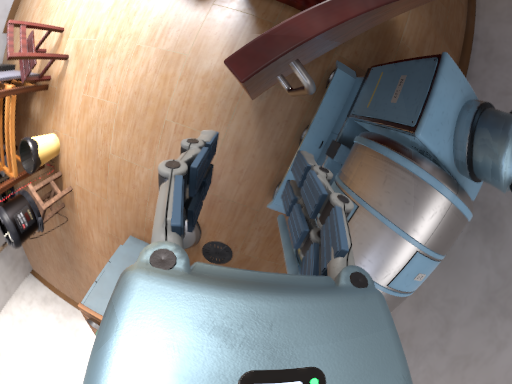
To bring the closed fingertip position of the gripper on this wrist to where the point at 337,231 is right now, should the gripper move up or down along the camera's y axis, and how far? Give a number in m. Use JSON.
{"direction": "down", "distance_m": 0.028}

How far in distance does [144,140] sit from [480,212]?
65.21 inches

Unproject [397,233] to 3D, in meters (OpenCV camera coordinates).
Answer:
(0.294, 0.086, 0.339)

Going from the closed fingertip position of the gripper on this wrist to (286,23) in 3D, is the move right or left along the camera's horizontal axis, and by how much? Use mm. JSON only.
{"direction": "right", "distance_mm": 19}

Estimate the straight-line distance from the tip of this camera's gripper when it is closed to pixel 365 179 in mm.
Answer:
362

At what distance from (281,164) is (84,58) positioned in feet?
4.191

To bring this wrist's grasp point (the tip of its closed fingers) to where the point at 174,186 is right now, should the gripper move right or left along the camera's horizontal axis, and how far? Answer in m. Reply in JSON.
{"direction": "left", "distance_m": 0.031}

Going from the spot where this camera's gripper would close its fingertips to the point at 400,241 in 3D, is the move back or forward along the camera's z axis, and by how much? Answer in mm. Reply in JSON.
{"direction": "forward", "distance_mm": 189}

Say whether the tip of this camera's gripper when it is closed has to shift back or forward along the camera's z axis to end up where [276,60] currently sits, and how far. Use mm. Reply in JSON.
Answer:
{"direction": "back", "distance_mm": 54}

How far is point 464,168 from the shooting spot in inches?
10.83

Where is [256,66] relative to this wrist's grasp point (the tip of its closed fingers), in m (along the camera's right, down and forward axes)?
(0.003, -0.058, -0.054)

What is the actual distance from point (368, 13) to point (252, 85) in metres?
0.108

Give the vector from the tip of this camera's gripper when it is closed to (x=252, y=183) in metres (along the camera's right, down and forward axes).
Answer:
(-0.015, -0.031, 0.839)

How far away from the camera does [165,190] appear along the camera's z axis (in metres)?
0.079

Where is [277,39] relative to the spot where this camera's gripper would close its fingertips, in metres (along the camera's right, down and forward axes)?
(0.014, -0.073, -0.061)

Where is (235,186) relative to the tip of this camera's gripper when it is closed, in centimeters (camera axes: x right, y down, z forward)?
(-9.9, -1.7, 84.5)

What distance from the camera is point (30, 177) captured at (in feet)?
3.048

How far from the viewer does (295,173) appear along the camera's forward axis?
0.152 meters

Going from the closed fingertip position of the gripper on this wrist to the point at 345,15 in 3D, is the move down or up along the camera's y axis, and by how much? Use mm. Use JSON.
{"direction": "up", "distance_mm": 94}

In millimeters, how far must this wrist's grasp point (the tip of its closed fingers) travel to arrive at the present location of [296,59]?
129
